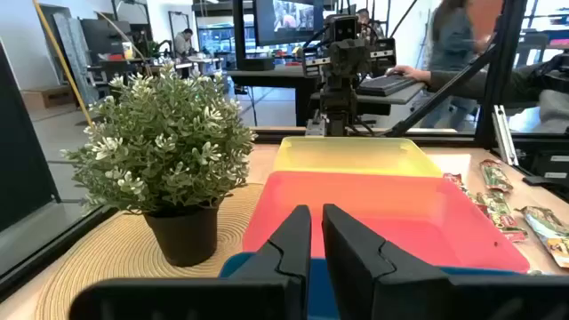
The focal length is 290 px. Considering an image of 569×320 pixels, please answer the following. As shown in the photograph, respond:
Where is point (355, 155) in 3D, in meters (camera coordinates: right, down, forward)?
(0.125, -0.015, 0.528)

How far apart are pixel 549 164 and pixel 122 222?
0.92 metres

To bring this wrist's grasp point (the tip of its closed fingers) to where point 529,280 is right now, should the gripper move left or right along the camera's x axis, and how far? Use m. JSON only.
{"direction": "right", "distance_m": 0.019}

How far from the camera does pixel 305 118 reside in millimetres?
1176

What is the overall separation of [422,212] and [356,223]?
365mm

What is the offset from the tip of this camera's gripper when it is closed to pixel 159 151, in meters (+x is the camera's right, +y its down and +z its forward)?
(-0.133, -0.031, 0.167)

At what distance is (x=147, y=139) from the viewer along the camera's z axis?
27.9 centimetres

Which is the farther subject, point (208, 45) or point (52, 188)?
point (208, 45)

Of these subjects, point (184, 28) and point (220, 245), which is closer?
point (220, 245)

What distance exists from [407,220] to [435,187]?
2.56 inches

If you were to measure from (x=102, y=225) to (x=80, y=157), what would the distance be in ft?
0.65

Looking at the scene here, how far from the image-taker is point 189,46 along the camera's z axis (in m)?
4.39

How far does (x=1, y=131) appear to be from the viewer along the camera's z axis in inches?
72.84

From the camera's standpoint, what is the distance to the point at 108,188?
262 mm

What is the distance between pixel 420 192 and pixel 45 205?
2720mm

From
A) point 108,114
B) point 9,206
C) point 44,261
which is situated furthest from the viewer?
point 9,206

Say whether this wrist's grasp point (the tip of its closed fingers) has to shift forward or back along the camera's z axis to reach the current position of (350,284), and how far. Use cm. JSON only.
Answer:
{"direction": "back", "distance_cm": 3.6}

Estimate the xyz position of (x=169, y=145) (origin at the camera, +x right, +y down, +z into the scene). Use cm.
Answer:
(-11.3, -1.7, 27.6)

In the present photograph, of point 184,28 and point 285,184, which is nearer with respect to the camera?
point 285,184

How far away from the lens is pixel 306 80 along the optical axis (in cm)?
117.1

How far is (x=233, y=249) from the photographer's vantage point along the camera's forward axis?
36.7cm

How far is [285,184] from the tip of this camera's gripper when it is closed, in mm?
298

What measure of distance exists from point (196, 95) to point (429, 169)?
0.35m

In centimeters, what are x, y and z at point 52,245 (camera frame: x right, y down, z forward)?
(-30.0, 10.5, 36.3)

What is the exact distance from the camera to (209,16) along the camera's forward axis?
4.31 meters

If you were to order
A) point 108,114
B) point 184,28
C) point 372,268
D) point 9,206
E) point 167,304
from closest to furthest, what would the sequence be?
1. point 167,304
2. point 372,268
3. point 108,114
4. point 9,206
5. point 184,28

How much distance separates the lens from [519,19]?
0.59 metres
